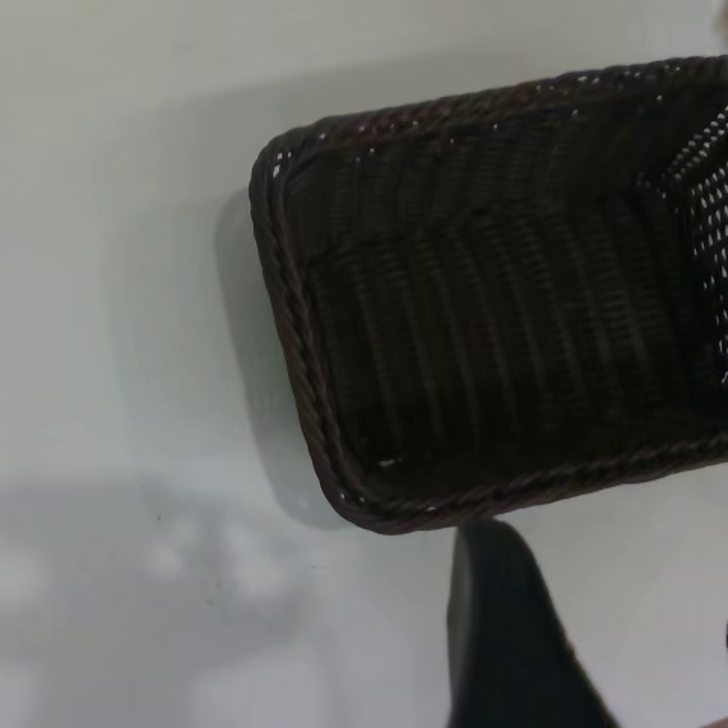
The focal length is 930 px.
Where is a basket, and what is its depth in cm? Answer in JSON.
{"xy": [510, 304], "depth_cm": 52.6}
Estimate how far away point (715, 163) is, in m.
0.512
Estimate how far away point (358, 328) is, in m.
0.510
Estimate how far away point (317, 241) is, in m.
0.506
